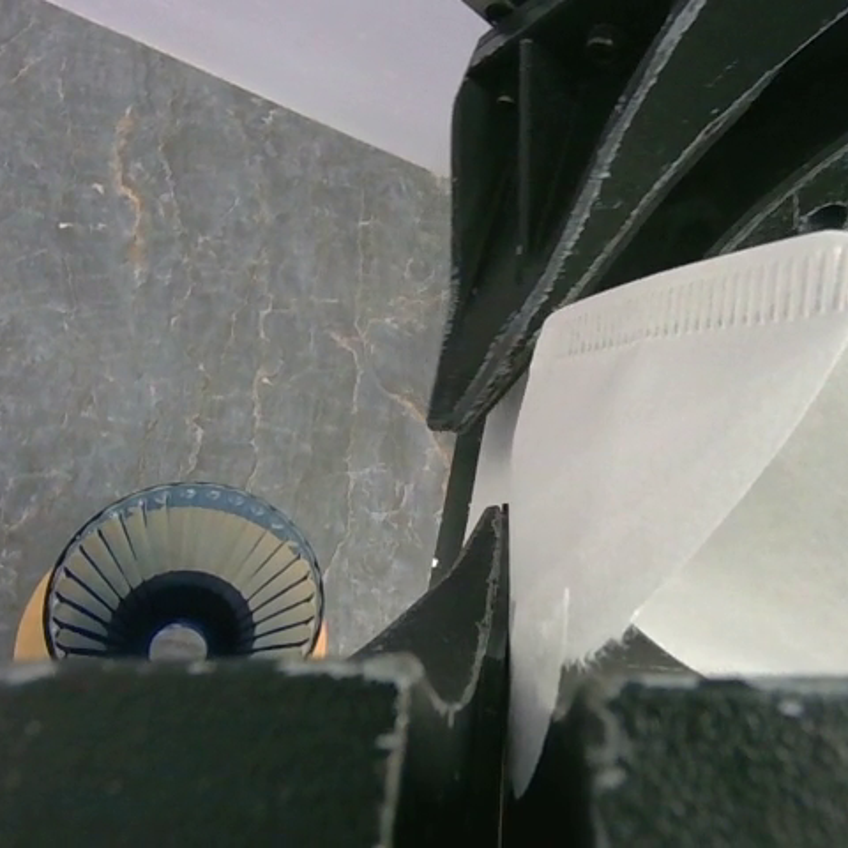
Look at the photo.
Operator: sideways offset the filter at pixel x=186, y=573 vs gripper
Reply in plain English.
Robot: The left/right gap between the gripper fingers and the filter at pixel x=186, y=573 measures 144 millimetres to the left.
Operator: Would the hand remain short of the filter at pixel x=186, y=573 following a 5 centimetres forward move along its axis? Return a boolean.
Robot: true
